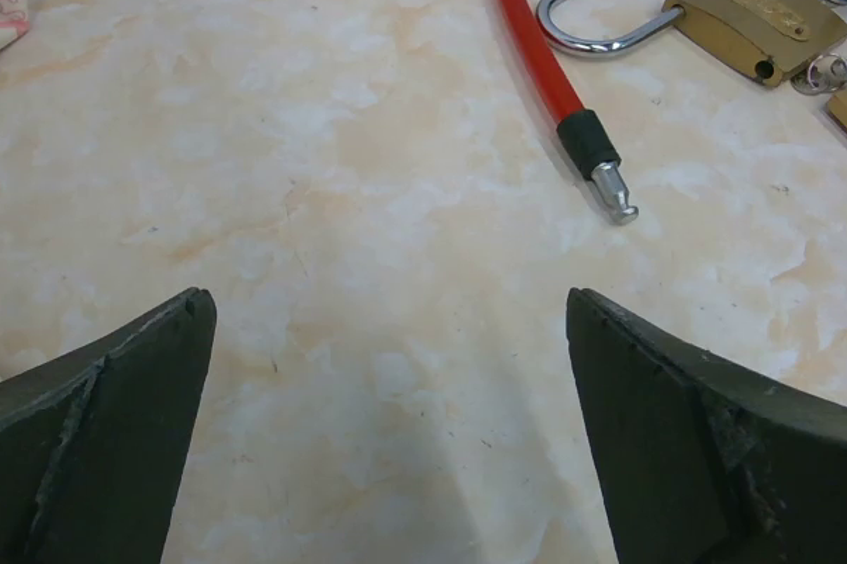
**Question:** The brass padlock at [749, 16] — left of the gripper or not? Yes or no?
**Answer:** no

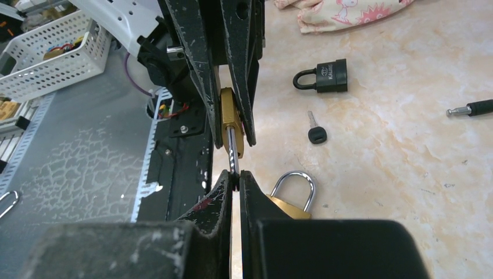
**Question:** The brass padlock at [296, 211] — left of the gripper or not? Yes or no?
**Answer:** no

